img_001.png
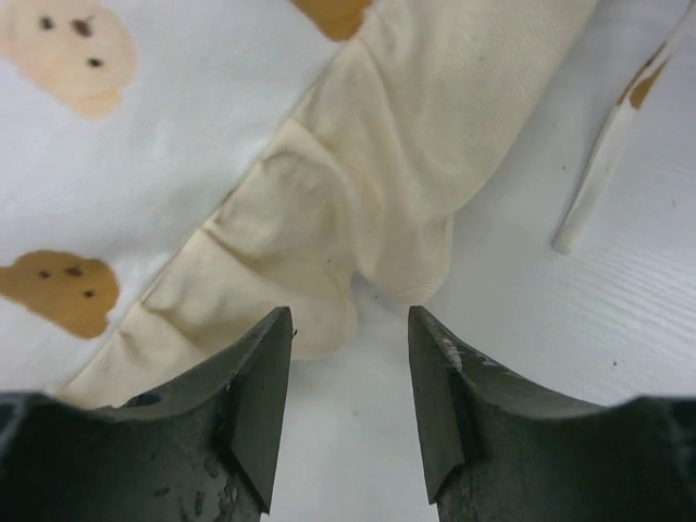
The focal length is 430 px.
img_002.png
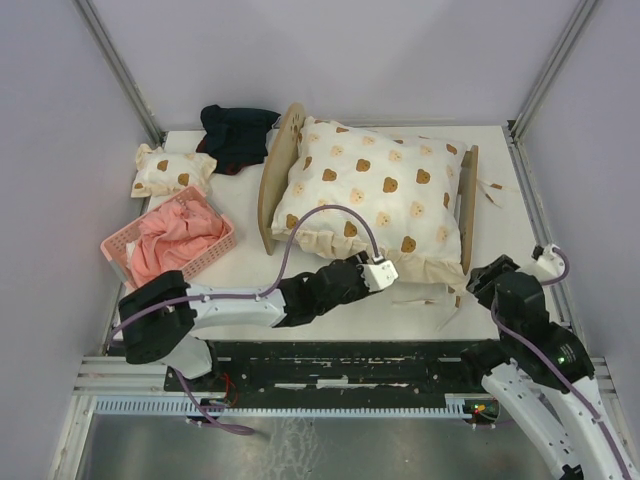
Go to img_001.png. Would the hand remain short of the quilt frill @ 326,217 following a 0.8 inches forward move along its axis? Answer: yep
